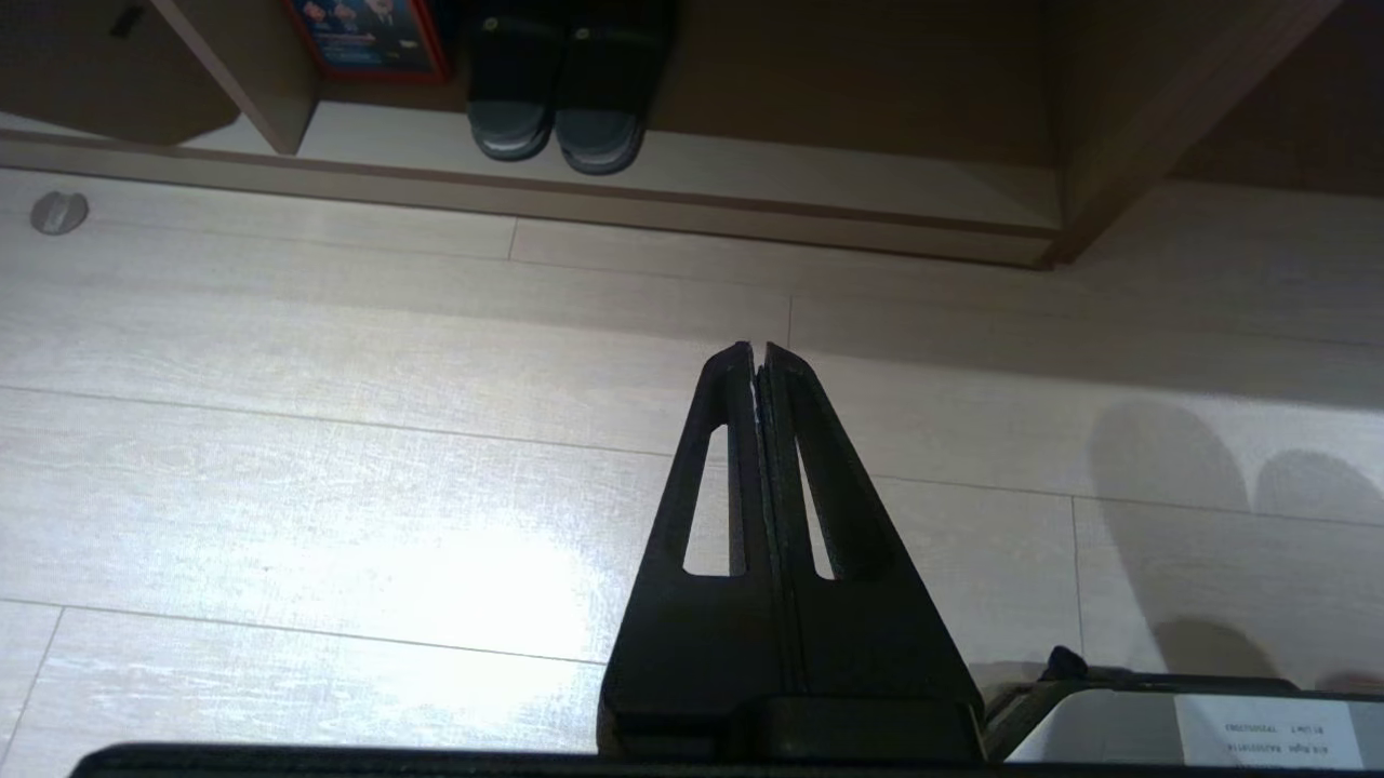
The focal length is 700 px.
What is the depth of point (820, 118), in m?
0.732
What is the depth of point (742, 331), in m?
0.724
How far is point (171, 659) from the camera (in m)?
0.618
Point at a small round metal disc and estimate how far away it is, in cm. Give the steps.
Position in the image: (60, 209)
Edges: (31, 211), (86, 216)
Size in pixels = sqrt((86 - 31)^2 + (216 - 211)^2) = 55 px
Physical size: about 5.9 cm
Depth = focal length * physical size / size in pixels = 700 * 5.9 / 55 = 75.1 cm
